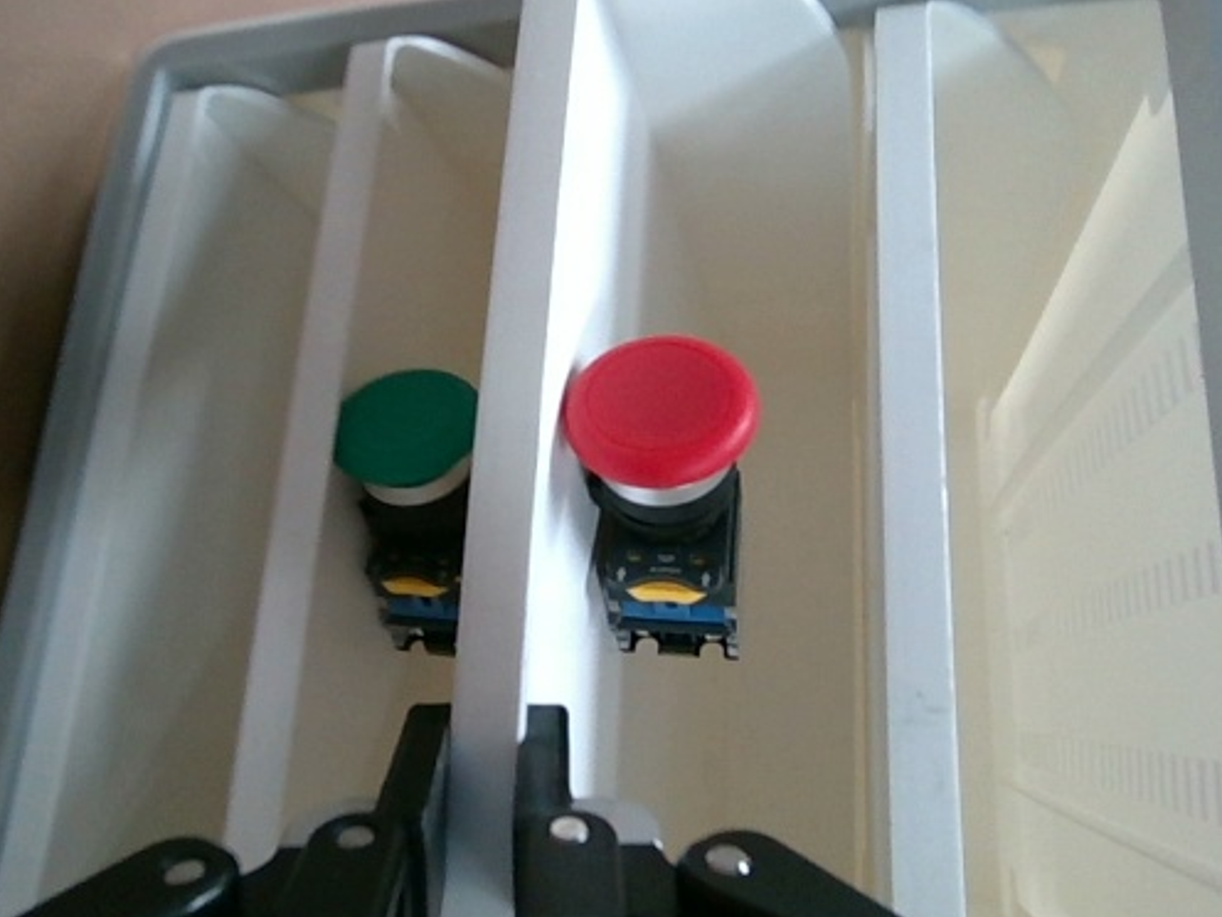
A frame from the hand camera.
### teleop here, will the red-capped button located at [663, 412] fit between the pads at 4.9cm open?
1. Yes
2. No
1

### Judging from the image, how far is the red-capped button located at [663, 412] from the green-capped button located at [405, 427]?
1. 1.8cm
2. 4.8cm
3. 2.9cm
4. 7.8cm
4

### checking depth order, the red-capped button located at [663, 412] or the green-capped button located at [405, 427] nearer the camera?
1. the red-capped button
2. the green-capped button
1

